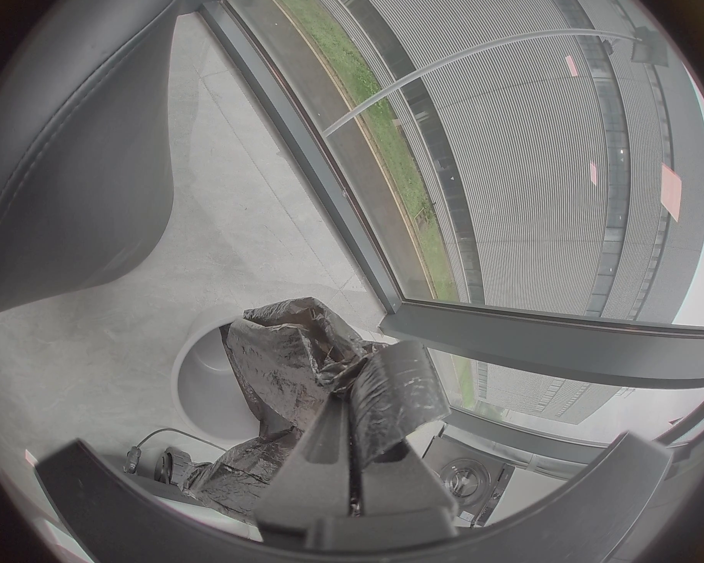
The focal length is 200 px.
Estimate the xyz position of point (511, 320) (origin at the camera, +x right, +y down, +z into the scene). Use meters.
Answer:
(0.488, 0.118, 0.505)

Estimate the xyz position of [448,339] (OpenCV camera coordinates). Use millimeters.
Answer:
(311, 187, 592)

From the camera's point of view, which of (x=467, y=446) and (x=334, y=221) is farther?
(x=467, y=446)

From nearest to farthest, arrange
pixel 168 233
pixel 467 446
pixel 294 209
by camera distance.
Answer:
pixel 168 233 < pixel 294 209 < pixel 467 446

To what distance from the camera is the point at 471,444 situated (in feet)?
4.523

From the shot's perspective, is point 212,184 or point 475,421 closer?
point 212,184

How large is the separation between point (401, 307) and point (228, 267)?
0.656 metres

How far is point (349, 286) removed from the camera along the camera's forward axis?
0.703 m

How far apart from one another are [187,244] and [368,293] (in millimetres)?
603

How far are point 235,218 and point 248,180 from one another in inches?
4.31

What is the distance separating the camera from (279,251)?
20.65 inches

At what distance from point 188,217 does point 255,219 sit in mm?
164

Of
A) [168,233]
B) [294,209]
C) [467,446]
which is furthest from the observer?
[467,446]

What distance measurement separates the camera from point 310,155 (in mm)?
515

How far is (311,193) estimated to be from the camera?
574 millimetres

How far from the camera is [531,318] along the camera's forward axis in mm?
476

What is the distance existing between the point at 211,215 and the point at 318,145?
0.367m

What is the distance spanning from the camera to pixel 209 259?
40.6cm

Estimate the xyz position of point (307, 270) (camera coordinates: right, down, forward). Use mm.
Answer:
(-133, -33, 588)

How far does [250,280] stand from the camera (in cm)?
47.6

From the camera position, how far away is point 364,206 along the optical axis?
640 millimetres

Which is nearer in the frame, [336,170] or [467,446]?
[336,170]

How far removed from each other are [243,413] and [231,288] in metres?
0.286
